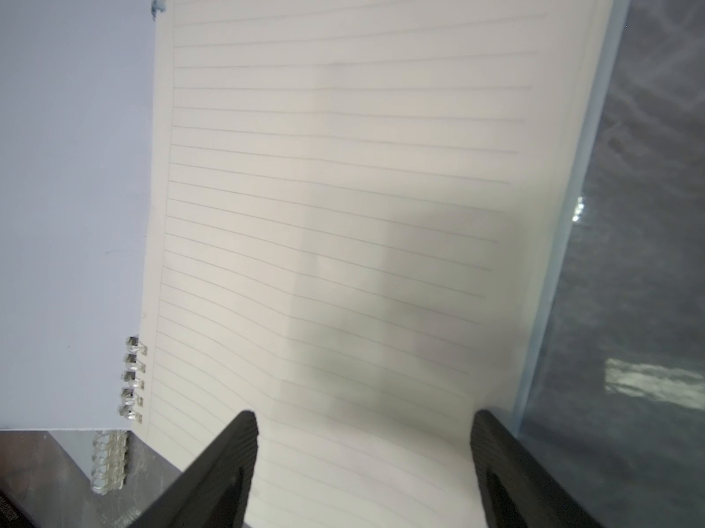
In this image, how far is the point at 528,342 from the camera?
0.309ft

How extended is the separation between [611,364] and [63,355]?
259mm

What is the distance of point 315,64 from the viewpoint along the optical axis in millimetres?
120

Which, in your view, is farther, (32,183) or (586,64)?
(32,183)

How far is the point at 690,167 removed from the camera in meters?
0.074

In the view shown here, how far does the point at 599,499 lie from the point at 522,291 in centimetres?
6.3

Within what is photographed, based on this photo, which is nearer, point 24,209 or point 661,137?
point 661,137

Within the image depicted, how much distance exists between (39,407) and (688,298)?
0.288m

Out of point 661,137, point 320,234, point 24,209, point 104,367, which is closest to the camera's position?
point 661,137

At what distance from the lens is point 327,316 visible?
12.7cm

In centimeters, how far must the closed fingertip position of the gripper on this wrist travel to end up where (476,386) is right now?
4.0

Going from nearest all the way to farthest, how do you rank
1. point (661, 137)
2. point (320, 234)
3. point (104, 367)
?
1. point (661, 137)
2. point (320, 234)
3. point (104, 367)

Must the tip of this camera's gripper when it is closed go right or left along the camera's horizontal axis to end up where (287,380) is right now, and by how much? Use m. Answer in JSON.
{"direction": "left", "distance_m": 0.035}

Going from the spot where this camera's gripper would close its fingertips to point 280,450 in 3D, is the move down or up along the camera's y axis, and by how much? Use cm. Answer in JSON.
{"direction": "down", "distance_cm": 3.4}

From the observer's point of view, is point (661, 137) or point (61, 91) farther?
point (61, 91)

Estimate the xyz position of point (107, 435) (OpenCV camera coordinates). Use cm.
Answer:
(-15.2, 10.0, 19.4)

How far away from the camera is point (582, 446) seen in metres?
0.090

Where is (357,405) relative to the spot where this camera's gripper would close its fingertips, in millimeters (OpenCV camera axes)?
(-3, 6, 28)

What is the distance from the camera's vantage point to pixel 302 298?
0.131m

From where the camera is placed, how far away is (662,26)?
2.93 inches

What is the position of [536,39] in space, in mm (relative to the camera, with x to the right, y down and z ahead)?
(56, -63, 86)

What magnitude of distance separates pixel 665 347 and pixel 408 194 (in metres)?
0.086

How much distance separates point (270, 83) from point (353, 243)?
0.250 ft

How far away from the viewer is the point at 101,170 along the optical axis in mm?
174

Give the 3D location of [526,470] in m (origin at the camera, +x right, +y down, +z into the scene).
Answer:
(0.041, 0.045, 0.068)

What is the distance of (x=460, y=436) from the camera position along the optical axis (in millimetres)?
105

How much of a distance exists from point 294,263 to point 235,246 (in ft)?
0.116
